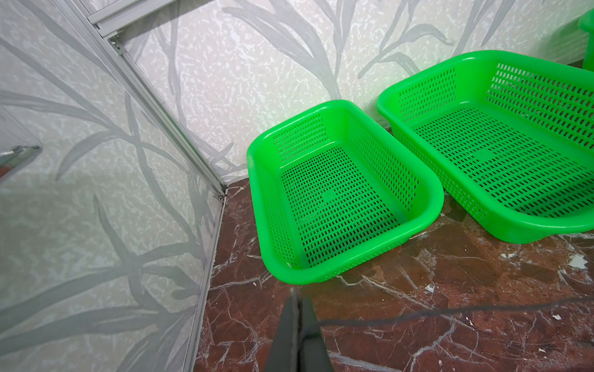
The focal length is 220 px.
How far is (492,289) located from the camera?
0.281 metres

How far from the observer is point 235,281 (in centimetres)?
41.7

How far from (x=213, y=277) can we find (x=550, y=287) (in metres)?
0.507

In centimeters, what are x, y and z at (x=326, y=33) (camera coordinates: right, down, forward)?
(6.0, -29.2, 44.8)

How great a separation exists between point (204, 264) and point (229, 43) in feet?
1.502

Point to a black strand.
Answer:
(462, 311)

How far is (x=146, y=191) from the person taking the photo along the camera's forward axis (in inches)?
17.04

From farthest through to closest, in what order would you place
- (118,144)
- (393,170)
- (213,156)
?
1. (213,156)
2. (118,144)
3. (393,170)

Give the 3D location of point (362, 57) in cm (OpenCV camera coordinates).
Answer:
(14.7, -26.6, 48.3)

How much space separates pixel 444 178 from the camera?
338 millimetres

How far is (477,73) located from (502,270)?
1.266 ft

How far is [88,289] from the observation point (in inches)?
11.95

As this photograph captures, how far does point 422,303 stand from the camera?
298mm

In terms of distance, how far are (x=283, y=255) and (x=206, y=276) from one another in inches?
9.14

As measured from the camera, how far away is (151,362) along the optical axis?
353 mm

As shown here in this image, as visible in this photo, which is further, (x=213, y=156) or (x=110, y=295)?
(x=213, y=156)

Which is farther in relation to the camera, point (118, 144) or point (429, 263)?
point (118, 144)

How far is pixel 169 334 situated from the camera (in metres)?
0.396
